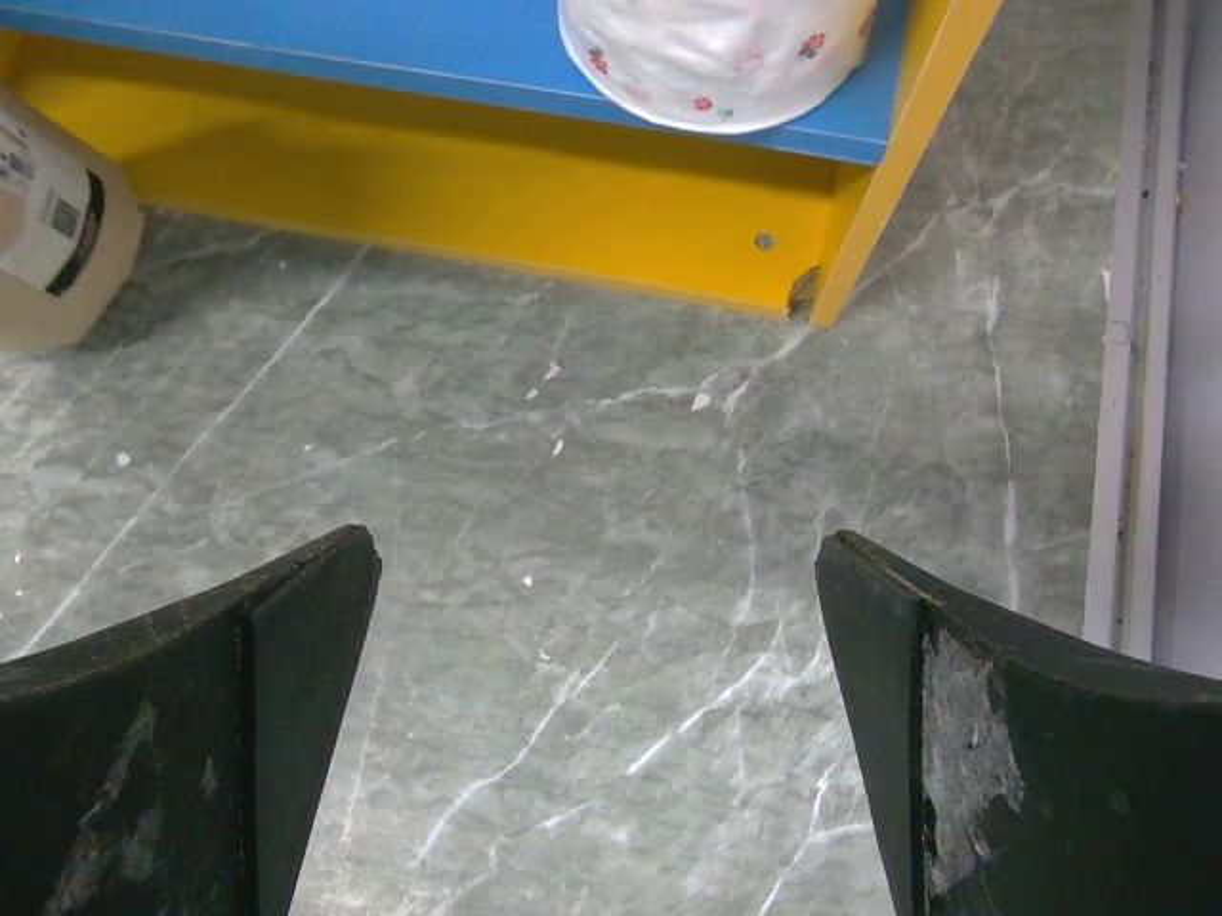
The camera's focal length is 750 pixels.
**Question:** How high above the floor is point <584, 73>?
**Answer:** 14.4 centimetres

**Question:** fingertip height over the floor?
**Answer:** 21.3 centimetres

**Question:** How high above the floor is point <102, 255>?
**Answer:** 6.0 centimetres

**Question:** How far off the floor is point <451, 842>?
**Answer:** 0.0 centimetres

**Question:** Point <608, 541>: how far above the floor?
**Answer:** 0.0 centimetres

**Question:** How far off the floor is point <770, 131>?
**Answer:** 14.3 centimetres

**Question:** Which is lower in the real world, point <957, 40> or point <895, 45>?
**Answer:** point <895, 45>

